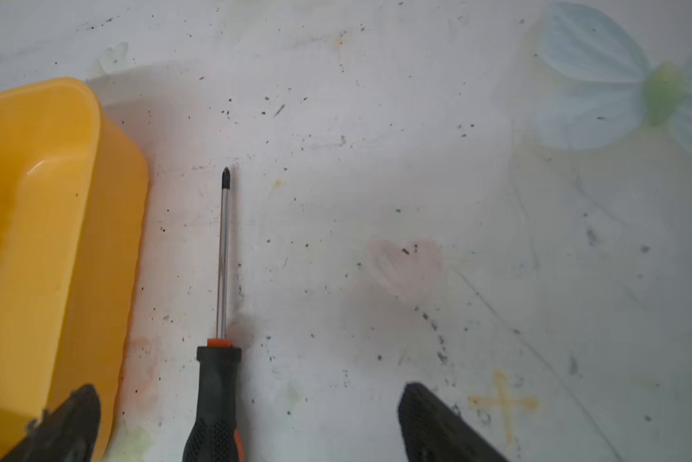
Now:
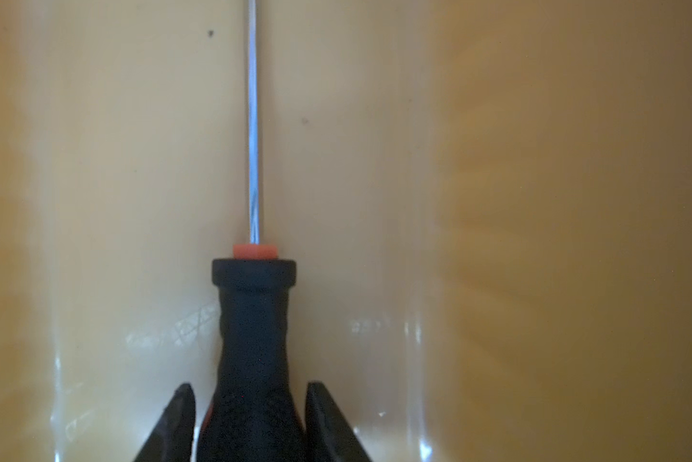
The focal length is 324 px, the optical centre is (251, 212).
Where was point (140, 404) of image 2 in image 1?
[15, 345]
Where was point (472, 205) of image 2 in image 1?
[132, 256]
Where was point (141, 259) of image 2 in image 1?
[34, 275]
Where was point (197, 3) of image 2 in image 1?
[78, 171]
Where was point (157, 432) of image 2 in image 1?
on the gripper
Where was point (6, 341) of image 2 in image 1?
out of view
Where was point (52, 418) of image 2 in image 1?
out of view
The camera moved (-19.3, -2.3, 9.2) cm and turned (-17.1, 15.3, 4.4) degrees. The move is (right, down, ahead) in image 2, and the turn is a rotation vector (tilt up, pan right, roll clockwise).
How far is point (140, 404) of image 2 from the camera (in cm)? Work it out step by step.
In image 1: (15, 345)
Lens distortion: small, but non-square pixels can throw off triangulation
Estimated depth ≈ 11.5 cm
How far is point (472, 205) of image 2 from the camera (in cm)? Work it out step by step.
In image 1: (132, 256)
Lens distortion: small
With the camera's turn undone = (132, 256) rotated by (17.1, -15.3, -4.4) degrees = (20, 171)
Shift in x = 20 - 472 = -452 px
Pixels from centre = 20 - 251 = -231 px
Depth = (focal length * move right - pixels from centre * move ahead) / shift = (324 * (-19.3) - (-231) * 9.2) / (-452) = (-6253.2 - (-2125.2)) / (-452) = -4128 / (-452) = 9.1 cm
